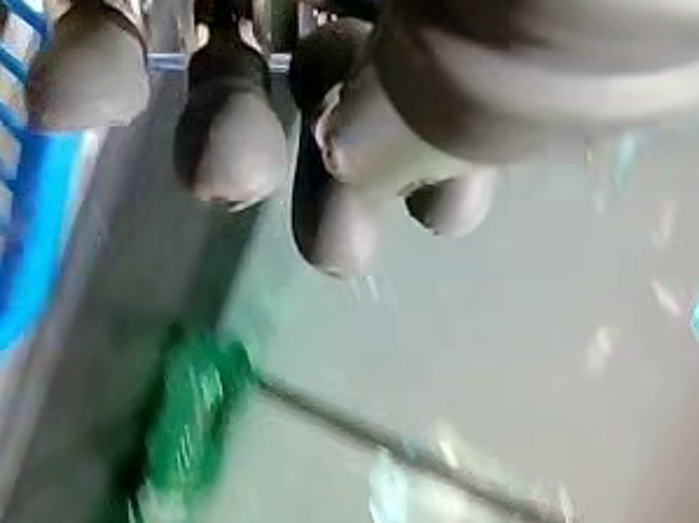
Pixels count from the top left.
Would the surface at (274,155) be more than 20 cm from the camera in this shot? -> Nope.
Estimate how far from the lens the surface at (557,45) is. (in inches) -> 2.7 in.
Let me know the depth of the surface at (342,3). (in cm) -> 11.2 cm.
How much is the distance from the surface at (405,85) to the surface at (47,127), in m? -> 0.060 m.
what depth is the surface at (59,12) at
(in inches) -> 4.5 in.
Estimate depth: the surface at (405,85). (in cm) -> 8.2 cm.
